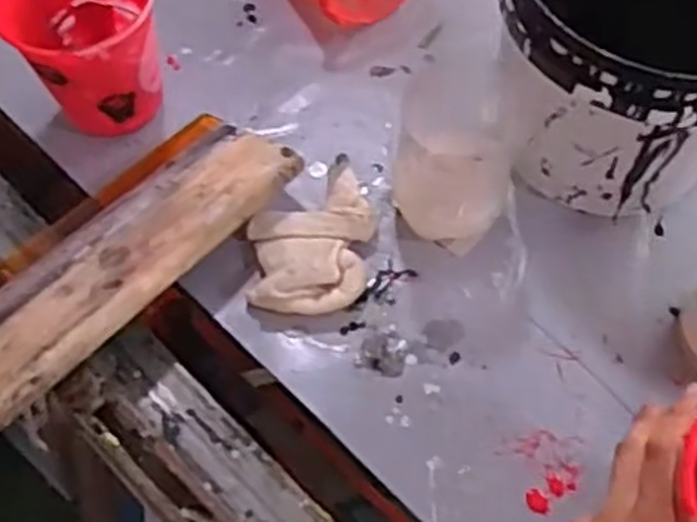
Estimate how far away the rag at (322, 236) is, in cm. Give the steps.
Edge pixels: (342, 156), (342, 309)
Actual size ≈ 11.7 cm
Size in pixels = 309 - 156 = 153 px
Focal length ≈ 880 px
Distance = focal length × actual size / size in pixels = 880 × 11.7 / 153 = 67.3 cm
